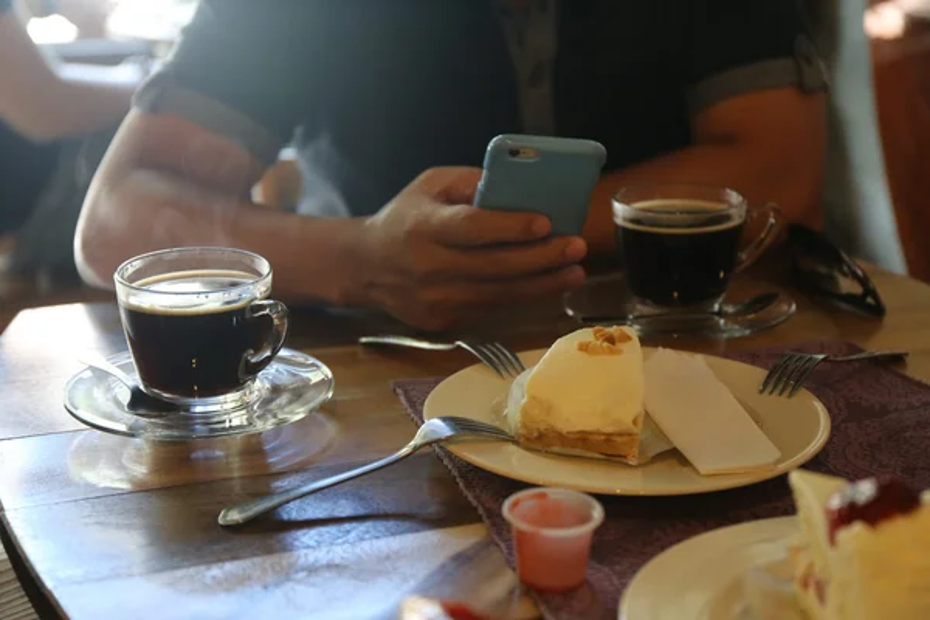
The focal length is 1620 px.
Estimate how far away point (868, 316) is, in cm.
104.0
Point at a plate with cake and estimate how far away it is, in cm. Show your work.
Position in the image: (631, 417)
Edges: (427, 405), (826, 433)
Size in the image = sqrt((826 - 427)^2 + (433 - 405)^2) = 400 px
True size ≈ 19.7 cm
Distance = focal length * true size / size in the image = 1620 * 19.7 / 400 = 79.8 cm
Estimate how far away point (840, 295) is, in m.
1.061
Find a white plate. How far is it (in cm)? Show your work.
Position in the image: (625, 479)
Edges: (423, 414), (823, 439)
Size in the image = sqrt((823 - 423)^2 + (439 - 414)^2) = 401 px
True size ≈ 19.8 cm
Distance = focal length * true size / size in the image = 1620 * 19.8 / 401 = 80.0 cm
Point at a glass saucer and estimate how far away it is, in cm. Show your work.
Position in the image: (258, 414)
Edges: (68, 411), (332, 392)
Size in the image = sqrt((332 - 68)^2 + (411 - 392)^2) = 265 px
True size ≈ 14.3 cm
Distance = focal length * true size / size in the image = 1620 * 14.3 / 265 = 87.4 cm
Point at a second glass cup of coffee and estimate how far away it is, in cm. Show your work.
Position in the image: (200, 324)
Edges: (144, 254), (253, 396)
Size in the image = sqrt((253 - 144)^2 + (396 - 254)^2) = 179 px
True size ≈ 9.6 cm
Distance = focal length * true size / size in the image = 1620 * 9.6 / 179 = 86.9 cm
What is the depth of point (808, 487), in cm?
65.7
